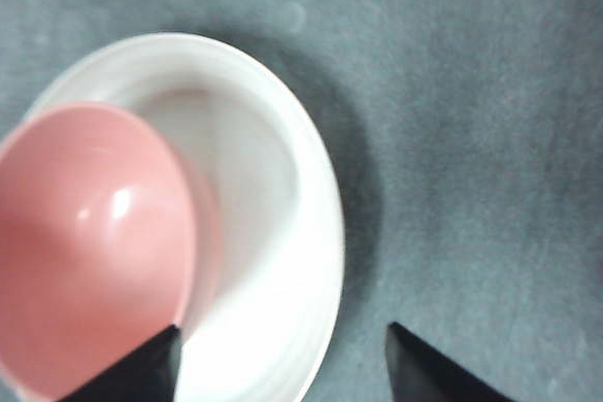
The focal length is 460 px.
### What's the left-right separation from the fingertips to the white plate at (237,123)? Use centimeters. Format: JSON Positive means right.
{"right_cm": -2.1}

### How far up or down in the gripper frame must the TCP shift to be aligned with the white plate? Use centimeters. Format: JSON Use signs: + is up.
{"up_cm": 3.9}

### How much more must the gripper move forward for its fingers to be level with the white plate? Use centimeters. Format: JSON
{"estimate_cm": 11.7}

